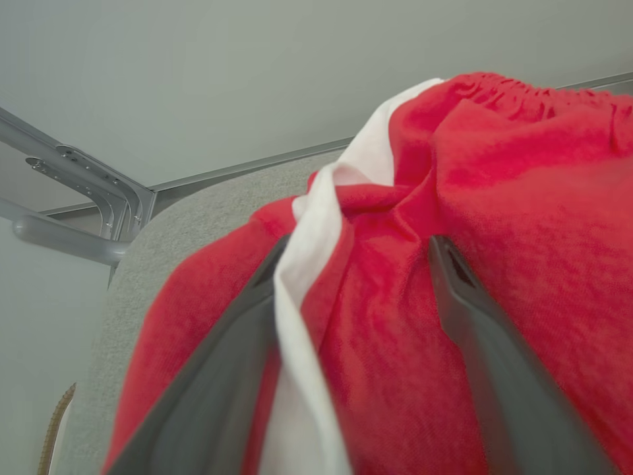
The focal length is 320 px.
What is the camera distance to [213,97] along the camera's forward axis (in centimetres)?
41.5

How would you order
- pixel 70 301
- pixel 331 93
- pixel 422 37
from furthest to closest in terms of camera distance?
pixel 70 301
pixel 331 93
pixel 422 37

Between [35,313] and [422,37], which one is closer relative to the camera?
[422,37]

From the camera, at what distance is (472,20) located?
30.9cm

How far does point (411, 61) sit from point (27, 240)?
0.548m

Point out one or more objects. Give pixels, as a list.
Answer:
- crumpled red garment (593, 264)

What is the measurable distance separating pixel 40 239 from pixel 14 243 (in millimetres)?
29

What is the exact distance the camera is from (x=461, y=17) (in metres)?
0.307

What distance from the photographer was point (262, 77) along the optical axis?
1.257ft

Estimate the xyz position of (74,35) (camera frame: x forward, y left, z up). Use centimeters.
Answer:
(33.7, 24.5, 20.6)

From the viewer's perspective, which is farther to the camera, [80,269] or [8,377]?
[80,269]

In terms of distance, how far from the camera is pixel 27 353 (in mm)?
434

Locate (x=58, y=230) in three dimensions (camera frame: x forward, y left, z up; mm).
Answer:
(498, 371, 10)

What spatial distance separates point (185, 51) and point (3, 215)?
0.328m

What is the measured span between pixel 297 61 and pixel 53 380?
513mm

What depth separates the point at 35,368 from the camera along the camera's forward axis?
17.21 inches

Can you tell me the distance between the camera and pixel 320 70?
14.67 inches

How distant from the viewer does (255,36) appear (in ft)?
1.098
